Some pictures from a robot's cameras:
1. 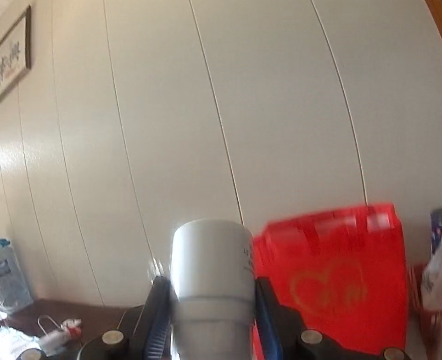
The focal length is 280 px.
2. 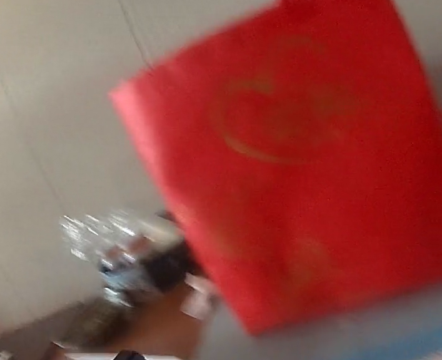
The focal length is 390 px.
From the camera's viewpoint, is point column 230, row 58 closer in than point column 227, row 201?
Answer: yes
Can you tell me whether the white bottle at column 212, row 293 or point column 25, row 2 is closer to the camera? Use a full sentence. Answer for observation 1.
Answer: Between the white bottle at column 212, row 293 and point column 25, row 2, the one closer to the camera is the white bottle at column 212, row 293.
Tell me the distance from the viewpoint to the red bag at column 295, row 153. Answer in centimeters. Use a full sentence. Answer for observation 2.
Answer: The depth of the red bag at column 295, row 153 is 31.4 cm.
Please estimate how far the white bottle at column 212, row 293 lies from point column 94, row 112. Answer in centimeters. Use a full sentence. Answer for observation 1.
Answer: Between the white bottle at column 212, row 293 and point column 94, row 112, the distance is 117.2 cm.
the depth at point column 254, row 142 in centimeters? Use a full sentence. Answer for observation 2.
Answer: Point column 254, row 142 sits 32.0 cm from the camera.
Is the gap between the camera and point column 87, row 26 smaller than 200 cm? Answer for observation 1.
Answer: yes
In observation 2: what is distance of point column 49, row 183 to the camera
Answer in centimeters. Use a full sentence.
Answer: The distance from the camera to point column 49, row 183 is 95.5 cm.
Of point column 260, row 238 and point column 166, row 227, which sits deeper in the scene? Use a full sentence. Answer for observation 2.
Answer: Between point column 166, row 227 and point column 260, row 238, the one that lies farther from the camera is point column 166, row 227.
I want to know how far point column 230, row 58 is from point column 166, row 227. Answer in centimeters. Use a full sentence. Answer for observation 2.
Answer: The Euclidean distance from point column 230, row 58 to point column 166, row 227 measures 46.7 cm.
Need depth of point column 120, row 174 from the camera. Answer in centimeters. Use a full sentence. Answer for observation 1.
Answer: The depth of point column 120, row 174 is 106.1 cm.
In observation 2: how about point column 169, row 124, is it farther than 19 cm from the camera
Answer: yes
